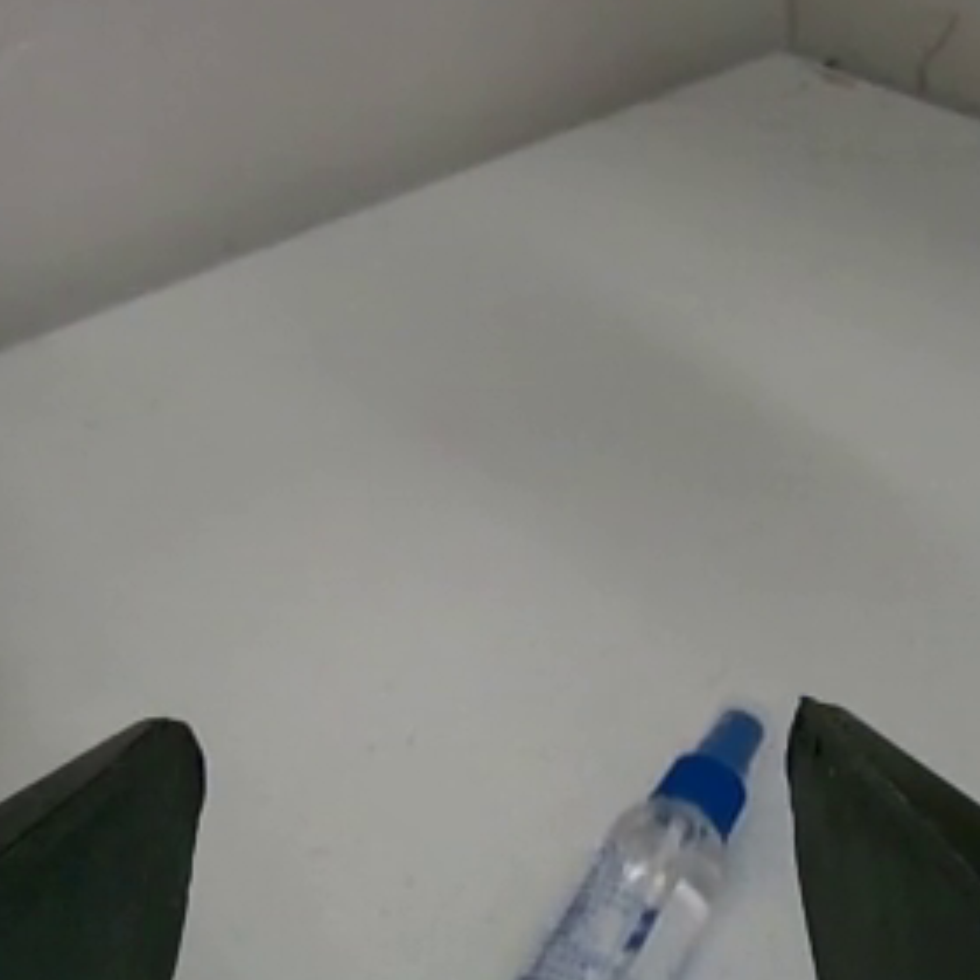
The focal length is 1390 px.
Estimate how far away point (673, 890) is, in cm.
33.4
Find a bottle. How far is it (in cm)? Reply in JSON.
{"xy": [600, 974], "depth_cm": 31.2}
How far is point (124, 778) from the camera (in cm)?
12.3
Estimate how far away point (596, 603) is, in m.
0.445
